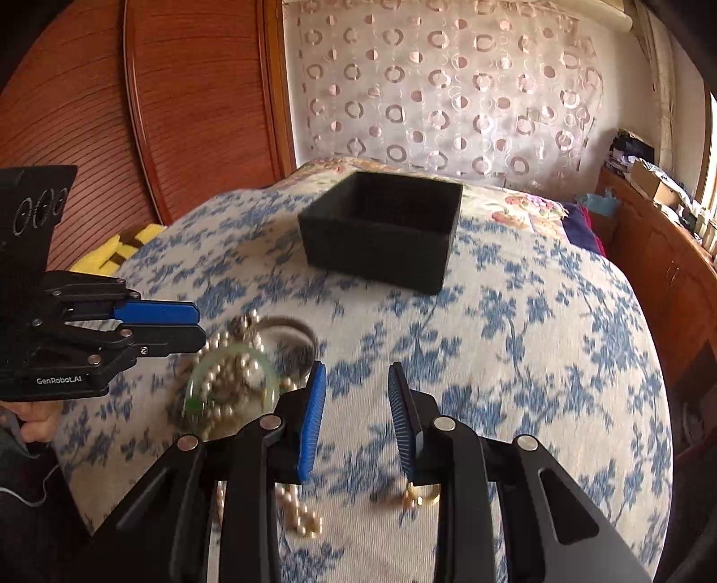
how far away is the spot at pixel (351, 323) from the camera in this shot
Around 20.7 cm.

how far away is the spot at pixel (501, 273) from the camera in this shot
Around 24.1 cm.

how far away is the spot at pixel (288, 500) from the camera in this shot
Around 11.6 cm.

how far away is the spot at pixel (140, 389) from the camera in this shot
Around 16.3 cm.

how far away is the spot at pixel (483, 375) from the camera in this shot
Around 16.6 cm.

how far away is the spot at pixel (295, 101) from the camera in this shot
Around 180.9 cm.

